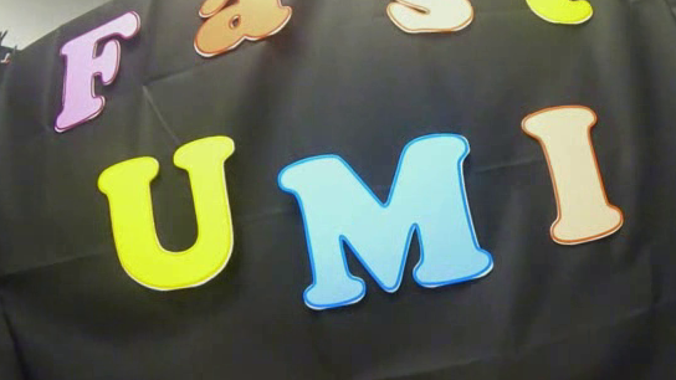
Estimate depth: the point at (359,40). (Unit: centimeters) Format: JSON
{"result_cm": 78.4}
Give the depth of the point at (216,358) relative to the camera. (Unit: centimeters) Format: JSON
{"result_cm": 69.8}
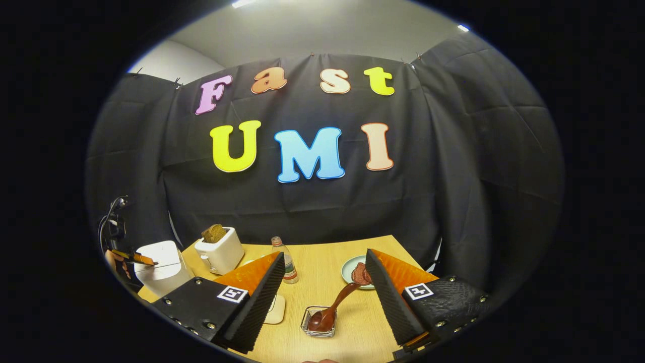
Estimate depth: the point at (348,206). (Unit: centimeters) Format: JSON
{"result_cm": 84.8}
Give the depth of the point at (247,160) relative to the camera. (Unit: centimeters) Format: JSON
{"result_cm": 79.0}
